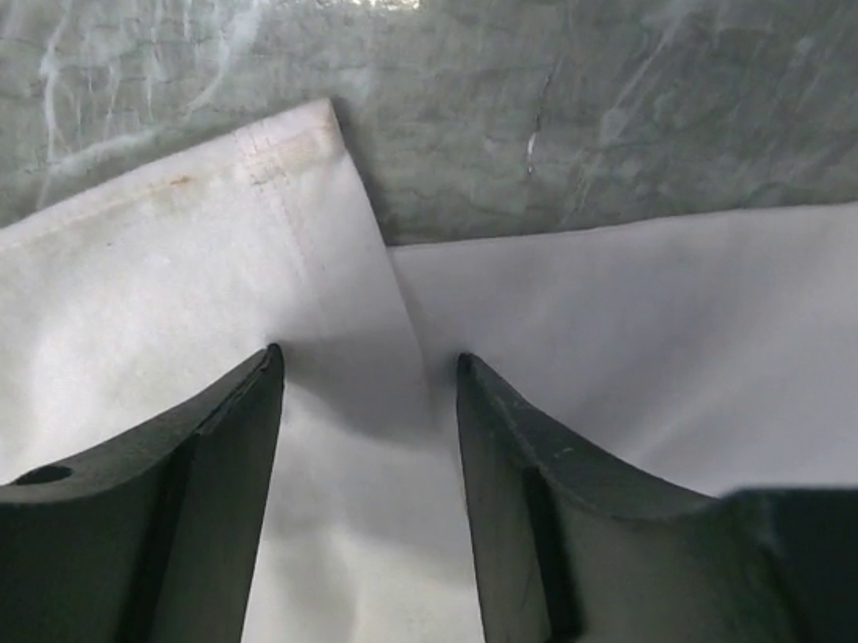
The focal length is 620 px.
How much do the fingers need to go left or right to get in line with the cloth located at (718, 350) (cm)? right: 8.0 cm
